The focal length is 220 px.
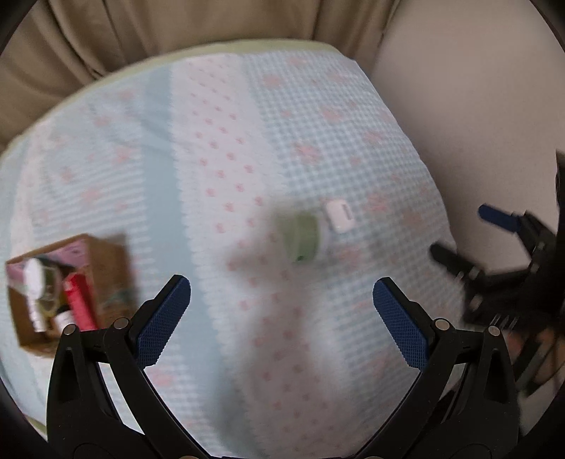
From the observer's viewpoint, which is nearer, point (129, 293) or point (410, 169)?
point (129, 293)

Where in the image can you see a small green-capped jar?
(303,238)

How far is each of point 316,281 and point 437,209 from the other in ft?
0.89

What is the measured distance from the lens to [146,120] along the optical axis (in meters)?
0.30

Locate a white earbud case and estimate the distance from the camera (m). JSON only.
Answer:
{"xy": [339, 216], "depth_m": 0.291}

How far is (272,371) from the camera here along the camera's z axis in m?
0.22

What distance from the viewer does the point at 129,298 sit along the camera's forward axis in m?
0.22

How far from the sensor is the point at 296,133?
0.33 meters

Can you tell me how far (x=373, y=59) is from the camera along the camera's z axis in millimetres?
555

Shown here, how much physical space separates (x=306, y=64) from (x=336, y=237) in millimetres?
397

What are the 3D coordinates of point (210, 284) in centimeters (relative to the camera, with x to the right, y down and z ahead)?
(-8.8, 8.1, 24.7)

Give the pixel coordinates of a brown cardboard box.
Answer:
[70, 287]

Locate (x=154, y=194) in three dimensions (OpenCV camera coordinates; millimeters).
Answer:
(-182, -33, 268)

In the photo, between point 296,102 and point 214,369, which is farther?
point 296,102

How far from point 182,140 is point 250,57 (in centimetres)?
27.7

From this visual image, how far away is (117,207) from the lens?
0.830ft

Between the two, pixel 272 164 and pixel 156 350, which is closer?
pixel 156 350

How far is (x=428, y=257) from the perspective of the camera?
0.30 metres

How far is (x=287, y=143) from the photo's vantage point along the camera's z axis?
0.32m

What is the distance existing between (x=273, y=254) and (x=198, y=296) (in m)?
0.11
